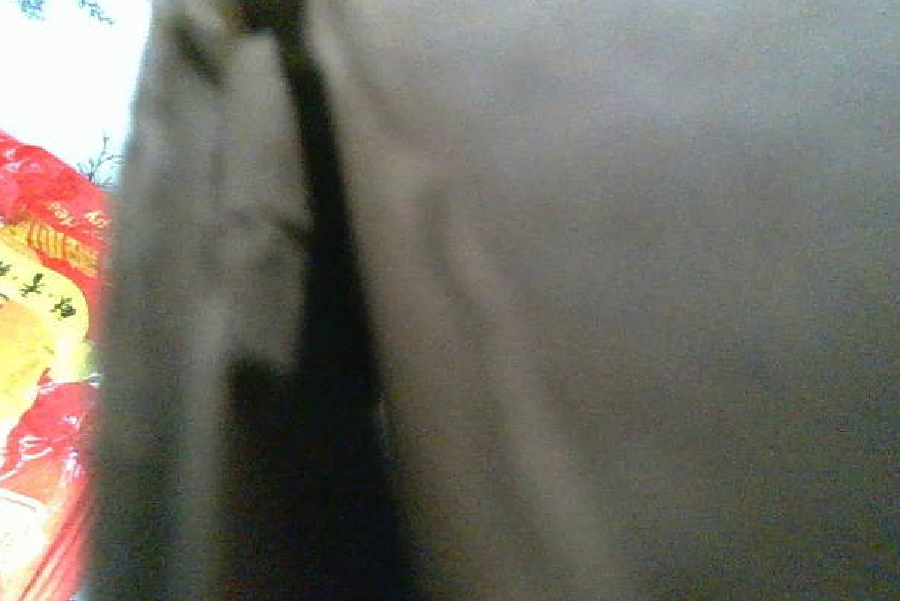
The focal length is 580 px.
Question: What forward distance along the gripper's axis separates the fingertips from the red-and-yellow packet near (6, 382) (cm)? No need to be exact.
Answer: around 2 cm

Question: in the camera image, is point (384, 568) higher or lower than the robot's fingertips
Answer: lower

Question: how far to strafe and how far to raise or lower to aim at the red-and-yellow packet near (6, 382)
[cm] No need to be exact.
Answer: 8 cm to the left / 1 cm up

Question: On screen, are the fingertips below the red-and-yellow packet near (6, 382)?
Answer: yes

